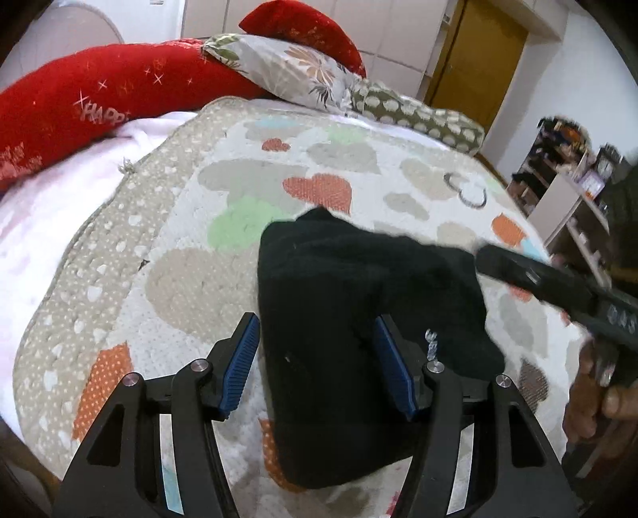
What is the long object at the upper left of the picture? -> A red pillow
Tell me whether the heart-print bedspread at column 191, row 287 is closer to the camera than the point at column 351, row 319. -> No.
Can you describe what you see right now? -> A folded black cloth lies on a bed with a heart-patterned quilt and several pillows, with black gripper jaws with blue pads in front and a hand holding a black handle at the right.
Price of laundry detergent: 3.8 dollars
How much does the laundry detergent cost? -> The laundry detergent costs 3.8 dollars.
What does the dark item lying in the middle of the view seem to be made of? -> It seems to be made of soft black fabric.
